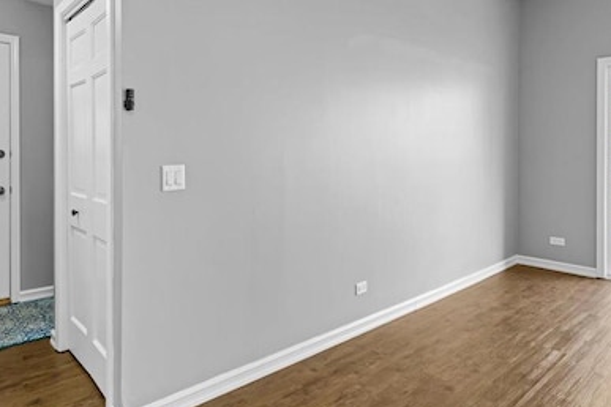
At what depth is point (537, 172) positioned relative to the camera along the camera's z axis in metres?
5.37

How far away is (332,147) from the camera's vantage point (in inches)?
115

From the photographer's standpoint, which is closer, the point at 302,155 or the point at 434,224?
the point at 302,155

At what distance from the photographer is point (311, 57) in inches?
107

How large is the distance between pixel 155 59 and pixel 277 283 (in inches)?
57.2

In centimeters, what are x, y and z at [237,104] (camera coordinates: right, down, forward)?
(-38, -54, 229)

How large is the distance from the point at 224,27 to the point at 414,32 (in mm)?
1990

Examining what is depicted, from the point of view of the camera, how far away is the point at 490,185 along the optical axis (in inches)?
193

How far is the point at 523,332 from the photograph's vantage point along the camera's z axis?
3.52 m

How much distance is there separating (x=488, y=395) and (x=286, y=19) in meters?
2.35

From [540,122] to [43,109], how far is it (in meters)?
5.22

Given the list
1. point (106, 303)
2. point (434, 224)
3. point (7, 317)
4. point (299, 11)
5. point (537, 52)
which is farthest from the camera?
point (537, 52)

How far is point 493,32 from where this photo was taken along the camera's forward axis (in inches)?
188

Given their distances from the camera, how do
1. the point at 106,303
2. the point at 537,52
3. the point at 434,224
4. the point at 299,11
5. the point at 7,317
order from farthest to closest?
the point at 537,52, the point at 434,224, the point at 7,317, the point at 299,11, the point at 106,303

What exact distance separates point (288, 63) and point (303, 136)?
457mm

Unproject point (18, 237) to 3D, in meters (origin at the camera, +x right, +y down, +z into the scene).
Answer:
(-2.43, 0.30, 3.31)

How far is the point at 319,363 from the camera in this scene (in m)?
2.79

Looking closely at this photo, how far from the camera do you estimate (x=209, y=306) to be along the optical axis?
2264 mm

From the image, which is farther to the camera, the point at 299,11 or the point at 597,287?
the point at 597,287

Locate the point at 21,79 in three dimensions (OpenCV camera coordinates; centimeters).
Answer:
(-241, -105, 321)

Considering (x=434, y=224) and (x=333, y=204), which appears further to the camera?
(x=434, y=224)

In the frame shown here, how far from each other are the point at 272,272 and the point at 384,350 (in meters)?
0.99

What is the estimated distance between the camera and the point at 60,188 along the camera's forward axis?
2.58 m
